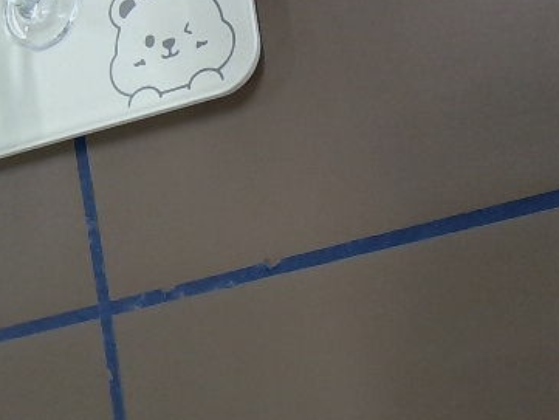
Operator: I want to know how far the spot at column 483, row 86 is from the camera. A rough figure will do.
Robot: ~42 centimeters
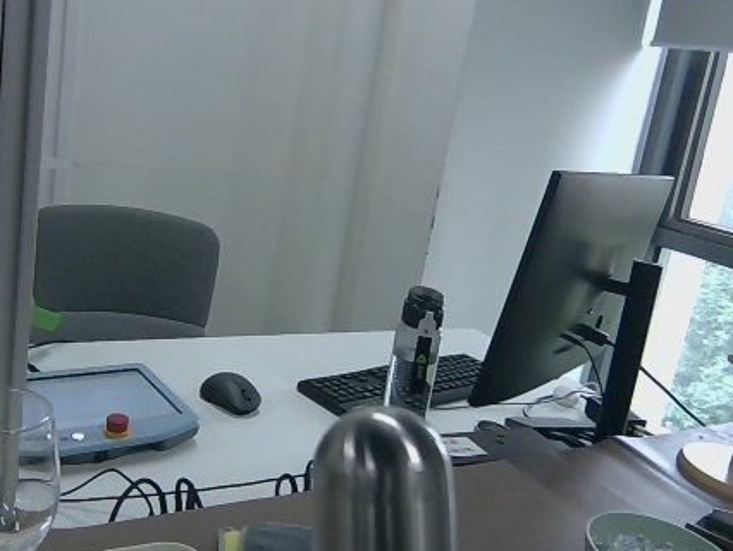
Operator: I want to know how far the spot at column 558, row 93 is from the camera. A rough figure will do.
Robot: ~266 centimeters
